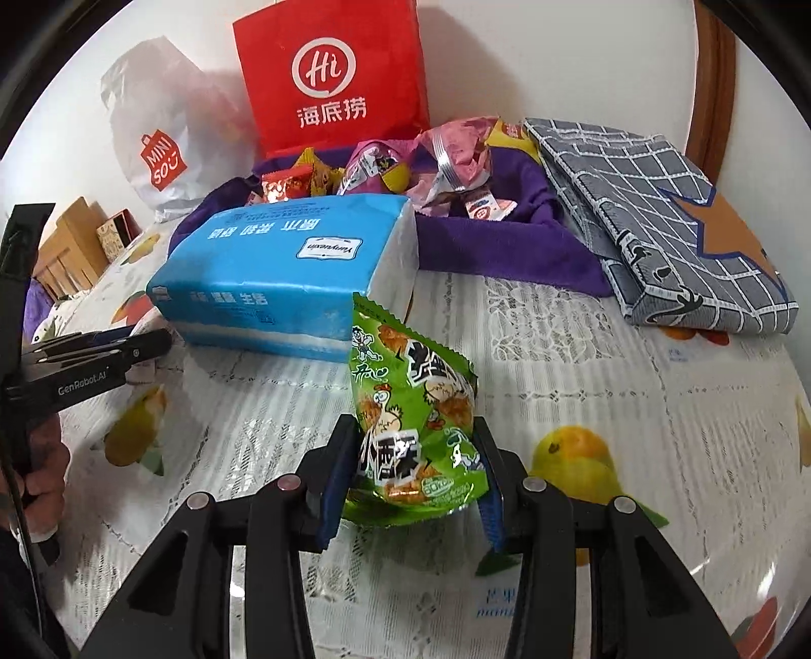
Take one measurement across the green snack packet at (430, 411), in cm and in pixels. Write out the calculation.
Real size ≈ 3.8 cm
Endpoints: (356, 409), (473, 413)
Size in the image = √((473 - 356)² + (413 - 409)²) = 117 px
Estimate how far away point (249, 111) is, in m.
0.338
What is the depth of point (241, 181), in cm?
29.8
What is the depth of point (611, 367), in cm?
14.3
